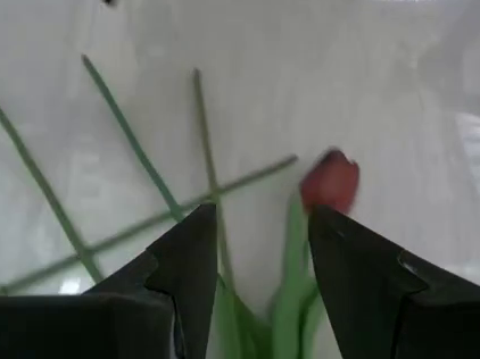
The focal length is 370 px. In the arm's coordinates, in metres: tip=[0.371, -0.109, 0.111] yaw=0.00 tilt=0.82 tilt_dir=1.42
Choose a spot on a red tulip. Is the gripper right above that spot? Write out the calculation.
Red tulip: at (329, 181)
Spot straight below the gripper: (217, 278)
Gap right in the picture ≈ 0.057 m
Gap up in the picture ≈ 0.048 m
Picture right, in the arm's axes = (cos(yaw), sin(yaw)) = (cos(0.00), sin(0.00)) = (1.000, 0.000)
Picture up, in the arm's axes = (-sin(yaw), cos(yaw)) = (0.000, 1.000)
Move = gap right · picture right + gap up · picture up = 0.057 · (1.000, 0.000) + 0.048 · (0.000, 1.000) = (0.057, 0.048) m
Goal = tip + move = (0.371, -0.109) + (0.057, 0.048) = (0.428, -0.061) m
Length of the move = √(0.057² + 0.048²) = 0.075 m
Lined up (within 0.02 m)? 0.075 ≥ 0.02, so no
